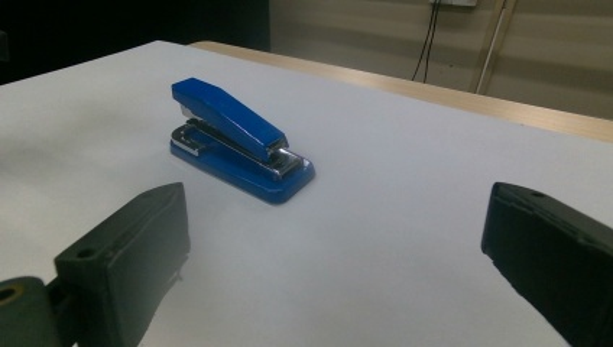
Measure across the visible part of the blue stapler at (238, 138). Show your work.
Physical size ≈ 5.7 cm
Opposite edges: (218, 176), (253, 112)
Size in pixels = √((253 - 218)² + (176 - 112)²) = 73 px
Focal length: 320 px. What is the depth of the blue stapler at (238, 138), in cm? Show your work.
Depth = focal length × physical size / size in pixels = 320 × 5.7 / 73 = 25.0 cm
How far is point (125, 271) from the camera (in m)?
0.062
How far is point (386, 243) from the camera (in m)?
0.193
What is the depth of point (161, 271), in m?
0.076
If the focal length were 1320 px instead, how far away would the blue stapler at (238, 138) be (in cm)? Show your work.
Depth = focal length × physical size / size in pixels = 1320 × 5.7 / 73 = 103.1 cm
